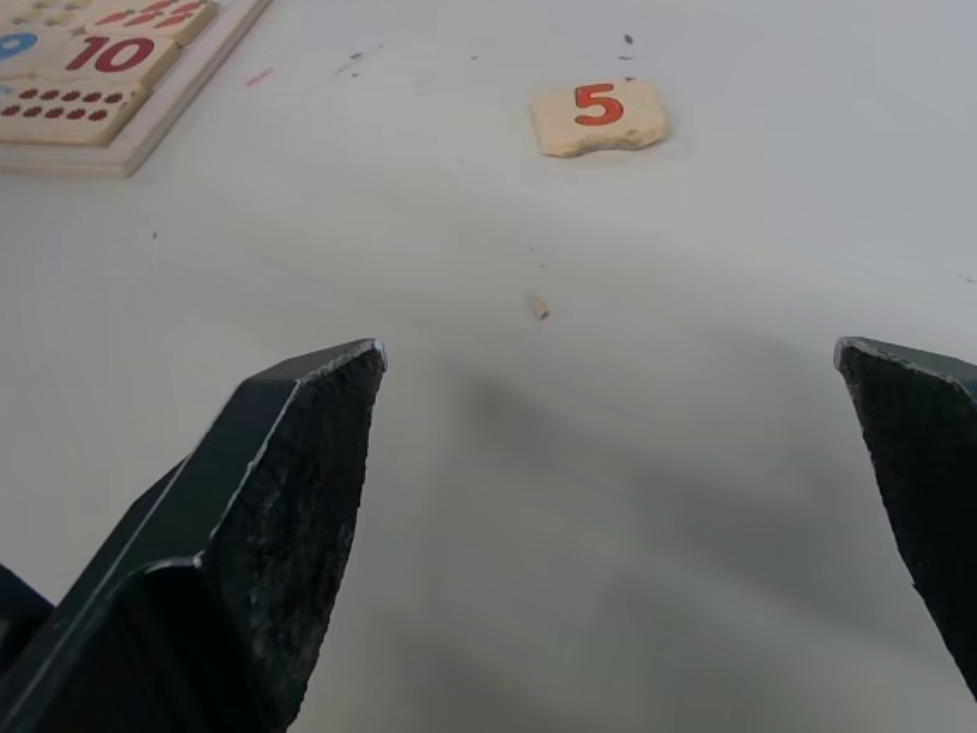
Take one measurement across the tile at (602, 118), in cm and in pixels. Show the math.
Actual size ≈ 3.7 cm
Edge pixels: (537, 131), (659, 107)
Size in pixels = √((659 - 537)² + (131 - 107)²) = 124 px
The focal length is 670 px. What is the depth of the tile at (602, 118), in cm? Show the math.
Depth = focal length · actual size / size in pixels = 670 · 3.7 / 124 = 20.0 cm
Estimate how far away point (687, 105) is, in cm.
19.5
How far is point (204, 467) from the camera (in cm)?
6.3
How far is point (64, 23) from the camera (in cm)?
22.9
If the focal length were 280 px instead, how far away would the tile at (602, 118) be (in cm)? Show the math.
Depth = focal length · actual size / size in pixels = 280 · 3.7 / 124 = 8.4 cm
